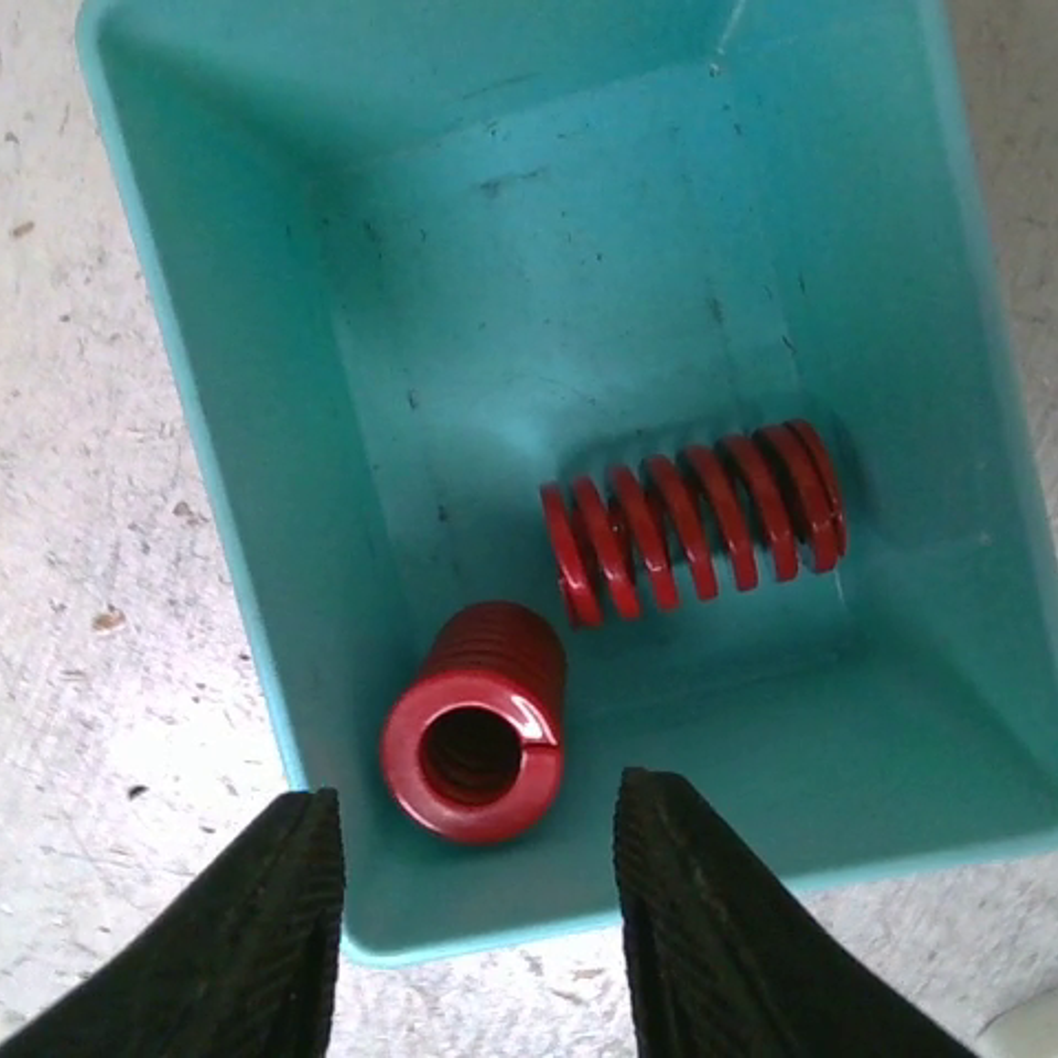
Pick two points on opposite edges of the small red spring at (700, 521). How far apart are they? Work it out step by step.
True span ≈ 5.1 cm
Edges: (555, 557), (838, 488)
Apparent span = sqrt((838 - 555)^2 + (557 - 488)^2) = 291 px
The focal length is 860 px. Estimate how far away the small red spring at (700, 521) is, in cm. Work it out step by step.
Depth = focal length * true span / apparent span = 860 * 5.1 / 291 = 15.1 cm
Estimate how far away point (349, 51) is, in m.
0.137
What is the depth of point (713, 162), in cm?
17.0
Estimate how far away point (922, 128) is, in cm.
11.0
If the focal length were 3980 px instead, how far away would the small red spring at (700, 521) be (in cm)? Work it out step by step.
Depth = focal length * true span / apparent span = 3980 * 5.1 / 291 = 69.8 cm
